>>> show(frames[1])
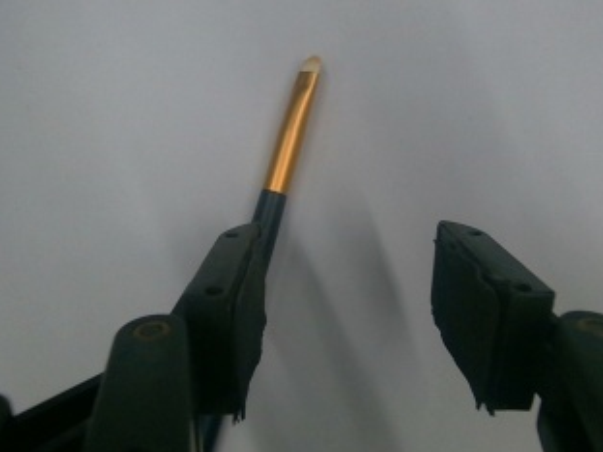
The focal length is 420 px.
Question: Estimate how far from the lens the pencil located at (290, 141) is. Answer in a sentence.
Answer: From the lens, the pencil located at (290, 141) is about 11.7 cm away.

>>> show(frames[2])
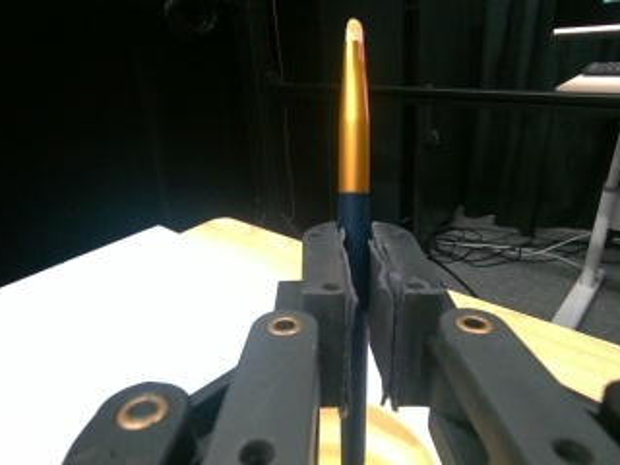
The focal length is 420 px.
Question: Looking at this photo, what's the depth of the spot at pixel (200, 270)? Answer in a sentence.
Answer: In this image, the depth of the spot at pixel (200, 270) is roughly 44.7 cm.

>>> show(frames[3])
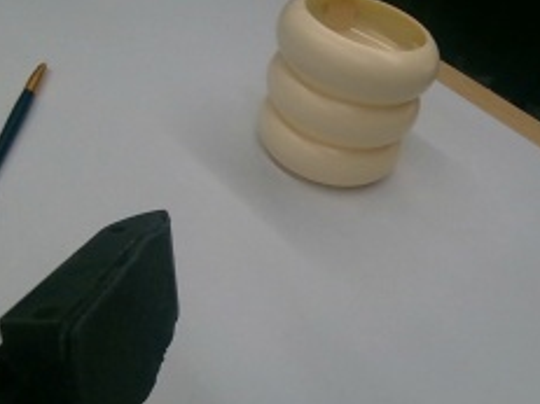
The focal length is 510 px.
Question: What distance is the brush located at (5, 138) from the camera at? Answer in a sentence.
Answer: In this image, the depth of the brush located at (5, 138) is roughly 30.6 cm.

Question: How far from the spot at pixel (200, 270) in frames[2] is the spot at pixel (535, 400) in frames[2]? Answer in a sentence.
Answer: The Euclidean distance from the spot at pixel (535, 400) in frames[2] to the spot at pixel (200, 270) in frames[2] measures 42.2 cm.

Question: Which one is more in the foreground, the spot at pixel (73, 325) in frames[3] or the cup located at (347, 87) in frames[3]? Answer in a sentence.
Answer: Between the spot at pixel (73, 325) in frames[3] and the cup located at (347, 87) in frames[3], the lens is nearest to the spot at pixel (73, 325) in frames[3].

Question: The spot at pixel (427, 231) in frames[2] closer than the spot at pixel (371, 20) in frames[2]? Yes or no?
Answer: No

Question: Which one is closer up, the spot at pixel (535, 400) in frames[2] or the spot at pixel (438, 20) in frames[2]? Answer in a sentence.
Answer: Between the spot at pixel (535, 400) in frames[2] and the spot at pixel (438, 20) in frames[2], the one that comes first in depth is the spot at pixel (535, 400) in frames[2].

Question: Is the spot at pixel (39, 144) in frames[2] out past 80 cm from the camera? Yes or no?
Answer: Yes

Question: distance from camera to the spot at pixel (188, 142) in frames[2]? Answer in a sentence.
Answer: The distance between the lens and the spot at pixel (188, 142) in frames[2] is 142.4 cm.

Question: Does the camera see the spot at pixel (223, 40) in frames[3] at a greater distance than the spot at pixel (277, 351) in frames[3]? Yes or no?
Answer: Yes

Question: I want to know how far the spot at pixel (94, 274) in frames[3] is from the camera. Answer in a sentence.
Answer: The distance between the lens and the spot at pixel (94, 274) in frames[3] is 7.6 cm.

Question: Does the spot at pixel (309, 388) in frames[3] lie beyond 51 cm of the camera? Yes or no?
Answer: No

